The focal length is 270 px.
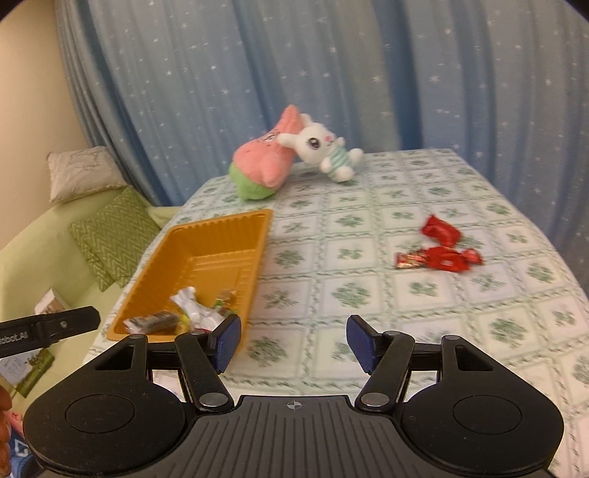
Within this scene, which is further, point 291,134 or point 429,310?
point 291,134

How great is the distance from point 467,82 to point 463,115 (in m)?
0.110

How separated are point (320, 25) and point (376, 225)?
26.71 inches

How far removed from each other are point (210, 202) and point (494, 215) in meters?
0.680

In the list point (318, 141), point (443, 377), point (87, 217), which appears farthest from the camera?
point (87, 217)

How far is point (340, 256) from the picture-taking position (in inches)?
17.02

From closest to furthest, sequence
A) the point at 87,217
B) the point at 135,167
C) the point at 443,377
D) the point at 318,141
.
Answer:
the point at 443,377, the point at 318,141, the point at 87,217, the point at 135,167

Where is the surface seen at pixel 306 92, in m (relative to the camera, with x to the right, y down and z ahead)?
(0.043, -0.528, 0.789)

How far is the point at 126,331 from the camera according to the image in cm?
32.7

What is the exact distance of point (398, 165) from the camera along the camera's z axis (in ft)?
2.148

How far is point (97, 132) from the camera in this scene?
120.5 cm

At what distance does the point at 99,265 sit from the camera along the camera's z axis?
3.557 ft

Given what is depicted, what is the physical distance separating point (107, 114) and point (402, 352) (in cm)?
161.3

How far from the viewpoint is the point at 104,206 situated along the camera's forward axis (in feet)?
3.743

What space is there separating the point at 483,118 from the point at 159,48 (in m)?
1.258

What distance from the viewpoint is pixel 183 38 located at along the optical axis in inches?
29.61

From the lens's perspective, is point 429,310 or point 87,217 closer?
point 429,310

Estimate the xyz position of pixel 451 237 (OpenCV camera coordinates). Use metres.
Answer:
(0.246, -0.026, 0.379)

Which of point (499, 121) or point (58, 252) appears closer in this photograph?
point (499, 121)

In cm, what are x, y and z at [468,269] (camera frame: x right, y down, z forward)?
(24.6, 2.1, 33.1)

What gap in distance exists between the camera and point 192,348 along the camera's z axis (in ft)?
0.270

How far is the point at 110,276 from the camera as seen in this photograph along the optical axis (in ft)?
3.663

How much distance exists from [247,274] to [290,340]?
15.5cm
